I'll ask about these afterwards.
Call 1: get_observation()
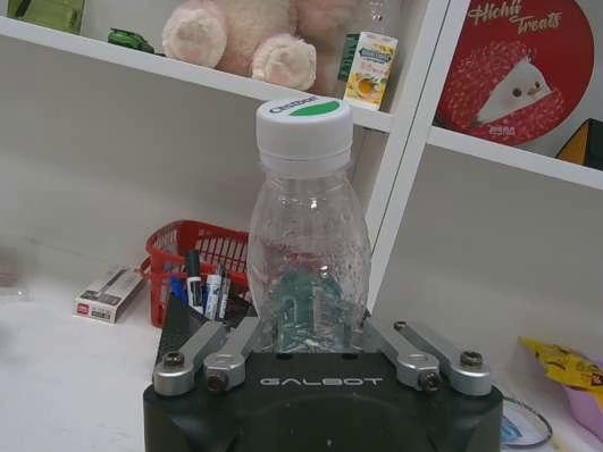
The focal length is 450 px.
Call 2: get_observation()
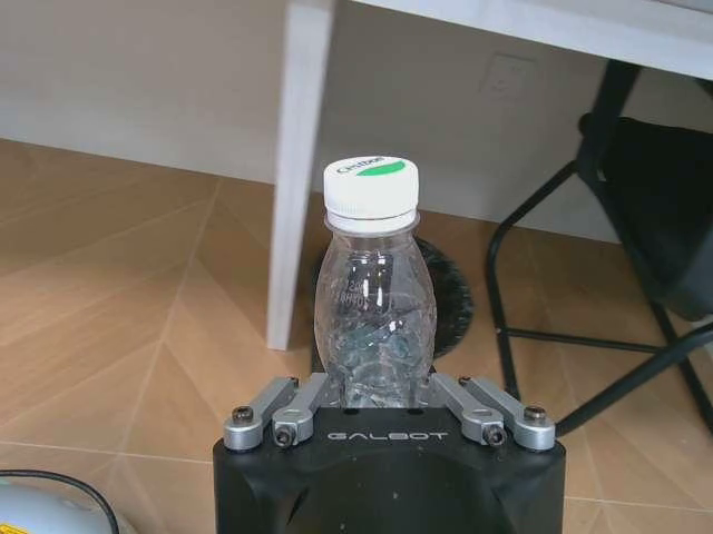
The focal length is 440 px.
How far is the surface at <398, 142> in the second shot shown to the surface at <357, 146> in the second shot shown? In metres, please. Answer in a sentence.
The distance separating the surface at <398, 142> in the second shot shown and the surface at <357, 146> in the second shot shown is roughly 0.099 m.
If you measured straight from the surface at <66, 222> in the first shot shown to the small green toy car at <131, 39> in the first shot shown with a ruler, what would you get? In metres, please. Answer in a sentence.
The actual distance between the surface at <66, 222> in the first shot shown and the small green toy car at <131, 39> in the first shot shown is close to 0.355 m.
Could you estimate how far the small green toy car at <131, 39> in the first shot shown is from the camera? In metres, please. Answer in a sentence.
The small green toy car at <131, 39> in the first shot shown is at a depth of 0.499 m.
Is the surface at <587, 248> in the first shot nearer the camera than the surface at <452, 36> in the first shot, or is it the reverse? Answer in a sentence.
The surface at <587, 248> in the first shot and the surface at <452, 36> in the first shot differ in depth, and the closer of them is the surface at <452, 36> in the first shot.
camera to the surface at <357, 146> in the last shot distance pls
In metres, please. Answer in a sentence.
Measured from the camera, the surface at <357, 146> in the last shot is 1.043 m away.
